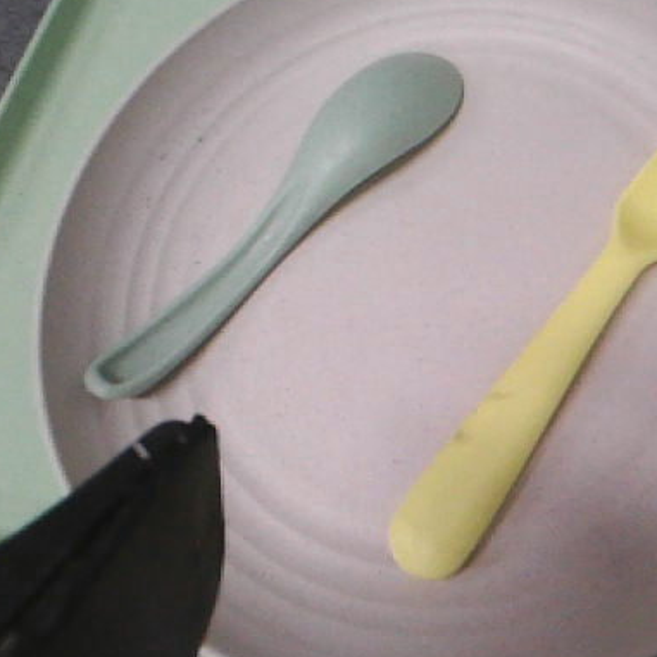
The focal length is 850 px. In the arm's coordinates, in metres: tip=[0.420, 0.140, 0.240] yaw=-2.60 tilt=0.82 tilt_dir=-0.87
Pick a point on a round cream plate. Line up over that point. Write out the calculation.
Round cream plate: at (416, 297)
Spot straight below the gripper: (542, 560)
Gap right in the picture ≈ -0.033 m
Gap up in the picture ≈ 0.075 m
Picture right, in the arm's axes = (cos(yaw), sin(yaw)) = (cos(-2.60), sin(-2.60)) = (-0.857, -0.516)
Picture up, in the arm's axes = (-sin(yaw), cos(yaw)) = (0.516, -0.857)
Move = gap right * picture right + gap up * picture up = -0.033 * (-0.857, -0.516) + 0.075 * (0.516, -0.857) = (0.067, -0.047) m
New position = tip + move = (0.420, 0.140) + (0.067, -0.047) = (0.487, 0.093) m
Length of the move = sqrt(0.067^2 + (-0.047)^2) = 0.082 m
Already lined up (within 0.02 m)? 0.082 >= 0.02, so no
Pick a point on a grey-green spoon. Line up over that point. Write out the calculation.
Grey-green spoon: at (280, 212)
Spot straight below the gripper: (542, 560)
Gap right in the picture ≈ -0.076 m
Gap up in the picture ≈ 0.105 m
Picture right, in the arm's axes = (cos(yaw), sin(yaw)) = (cos(-2.60), sin(-2.60)) = (-0.857, -0.516)
Picture up, in the arm's axes = (-sin(yaw), cos(yaw)) = (0.516, -0.857)
Move = gap right * picture right + gap up * picture up = -0.076 * (-0.857, -0.516) + 0.105 * (0.516, -0.857) = (0.119, -0.051) m
New position = tip + move = (0.420, 0.140) + (0.119, -0.051) = (0.539, 0.089) m
Length of the move = sqrt(0.119^2 + (-0.051)^2) = 0.129 m
Already lined up (within 0.02 m)? 0.129 >= 0.02, so no
